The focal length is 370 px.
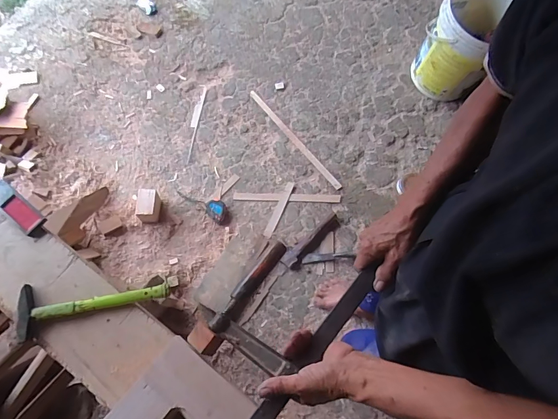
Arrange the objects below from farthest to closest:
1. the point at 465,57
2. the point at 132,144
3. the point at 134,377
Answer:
the point at 132,144 > the point at 465,57 > the point at 134,377

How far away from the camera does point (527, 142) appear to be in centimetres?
27.3

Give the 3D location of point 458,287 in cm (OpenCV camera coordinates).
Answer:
(16.4, 7.1, 33.8)

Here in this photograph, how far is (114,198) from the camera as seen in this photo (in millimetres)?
1374

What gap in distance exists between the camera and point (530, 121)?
11.06 inches

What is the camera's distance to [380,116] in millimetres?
1553

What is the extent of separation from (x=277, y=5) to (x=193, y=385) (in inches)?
66.98

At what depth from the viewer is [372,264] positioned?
569 millimetres

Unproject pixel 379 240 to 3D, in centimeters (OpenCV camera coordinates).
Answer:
(14.9, 4.6, 55.3)

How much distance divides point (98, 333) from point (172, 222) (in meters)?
0.79

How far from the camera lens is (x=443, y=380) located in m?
0.43

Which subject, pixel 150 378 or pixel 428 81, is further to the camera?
pixel 428 81

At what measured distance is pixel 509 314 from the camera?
299 millimetres

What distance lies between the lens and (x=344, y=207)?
1.42 meters

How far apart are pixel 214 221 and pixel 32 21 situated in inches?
47.33

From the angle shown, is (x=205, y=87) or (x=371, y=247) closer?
(x=371, y=247)

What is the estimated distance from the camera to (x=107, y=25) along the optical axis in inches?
63.45

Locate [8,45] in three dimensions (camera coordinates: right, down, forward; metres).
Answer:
(-1.132, -0.685, 1.553)

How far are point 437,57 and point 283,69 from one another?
612 millimetres

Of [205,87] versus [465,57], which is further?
[205,87]

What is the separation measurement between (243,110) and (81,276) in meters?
1.07

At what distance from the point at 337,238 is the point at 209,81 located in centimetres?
84.8

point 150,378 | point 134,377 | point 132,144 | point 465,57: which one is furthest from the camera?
point 132,144
